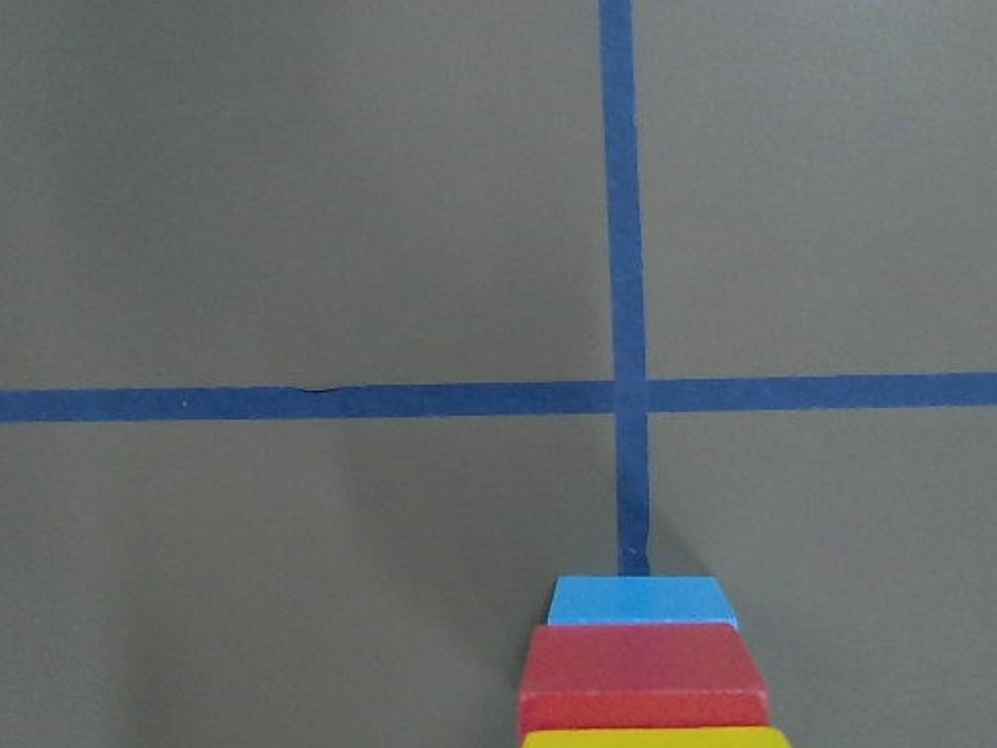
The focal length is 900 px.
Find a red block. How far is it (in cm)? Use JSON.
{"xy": [605, 673], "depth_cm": 19.1}
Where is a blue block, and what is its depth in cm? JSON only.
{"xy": [587, 599], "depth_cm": 24.8}
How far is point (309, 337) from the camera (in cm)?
27.6
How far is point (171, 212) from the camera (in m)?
0.28
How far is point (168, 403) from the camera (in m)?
0.28
